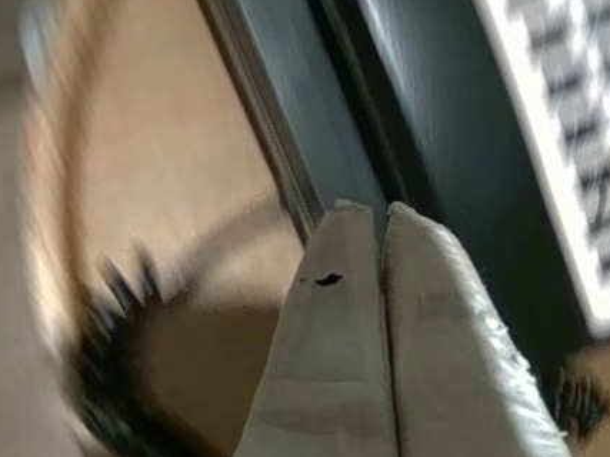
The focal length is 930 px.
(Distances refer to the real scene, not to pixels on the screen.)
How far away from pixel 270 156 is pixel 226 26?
42 millimetres

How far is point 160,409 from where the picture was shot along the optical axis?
0.927 feet

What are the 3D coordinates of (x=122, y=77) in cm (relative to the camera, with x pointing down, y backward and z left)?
(-4.7, -29.3, 5.8)

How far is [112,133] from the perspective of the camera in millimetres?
290

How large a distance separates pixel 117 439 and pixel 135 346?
29mm

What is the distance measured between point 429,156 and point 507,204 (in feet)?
0.095

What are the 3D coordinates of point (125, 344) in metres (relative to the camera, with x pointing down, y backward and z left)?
(0.036, -0.282, 0.056)

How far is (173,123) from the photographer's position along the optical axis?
295 millimetres

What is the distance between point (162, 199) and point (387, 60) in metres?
0.083

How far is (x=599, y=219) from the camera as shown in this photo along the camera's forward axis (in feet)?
0.938

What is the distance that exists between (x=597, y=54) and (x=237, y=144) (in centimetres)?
11.4

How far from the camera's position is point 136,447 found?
27.3 cm

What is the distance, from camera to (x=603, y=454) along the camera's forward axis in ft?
1.034

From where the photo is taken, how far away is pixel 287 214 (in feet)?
0.967

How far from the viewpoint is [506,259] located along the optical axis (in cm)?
27.6

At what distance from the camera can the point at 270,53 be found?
26.1cm

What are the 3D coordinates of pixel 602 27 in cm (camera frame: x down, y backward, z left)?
(-6.0, -28.4, -8.9)
